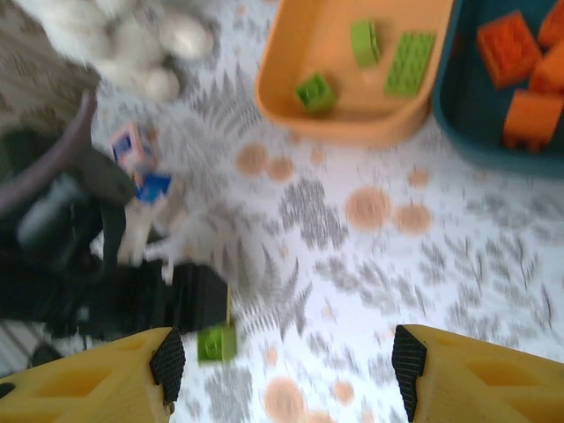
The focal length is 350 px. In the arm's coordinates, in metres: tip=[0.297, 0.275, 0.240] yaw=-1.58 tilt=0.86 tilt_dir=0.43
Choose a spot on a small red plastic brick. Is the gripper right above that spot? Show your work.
Small red plastic brick: pixel (509, 52)
Where the gripper would land: (404, 328)
Gap right in the picture: about 0.112 m
Gap up in the picture: about 0.213 m
Picture right, in the arm's axes = (cos(yaw), sin(yaw)) = (cos(-1.58), sin(-1.58)) = (-0.009, -1.000)
Picture up, in the arm's axes = (-sin(yaw), cos(yaw)) = (1.000, -0.009)
Move = gap right * picture right + gap up * picture up = 0.112 * (-0.009, -1.000) + 0.213 * (1.000, -0.009) = (0.212, -0.114) m
New position = tip + move = (0.297, 0.275) + (0.212, -0.114) = (0.509, 0.161) m
Distance to move = sqrt(0.212^2 + (-0.114)^2) = 0.241 m
Lined up (within 0.02 m)? 0.241 >= 0.02, so no
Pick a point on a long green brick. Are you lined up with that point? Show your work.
Long green brick: pixel (410, 63)
Where the gripper would land: (404, 328)
Gap right in the picture: about 0.036 m
Gap up in the picture: about 0.238 m
Picture right, in the arm's axes = (cos(yaw), sin(yaw)) = (cos(-1.58), sin(-1.58)) = (-0.009, -1.000)
Picture up, in the arm's axes = (-sin(yaw), cos(yaw)) = (1.000, -0.009)
Move = gap right * picture right + gap up * picture up = 0.036 * (-0.009, -1.000) + 0.238 * (1.000, -0.009) = (0.238, -0.038) m
New position = tip + move = (0.297, 0.275) + (0.238, -0.038) = (0.535, 0.237) m
Distance to move = sqrt(0.238^2 + (-0.038)^2) = 0.241 m
Lined up (within 0.02 m)? 0.241 >= 0.02, so no
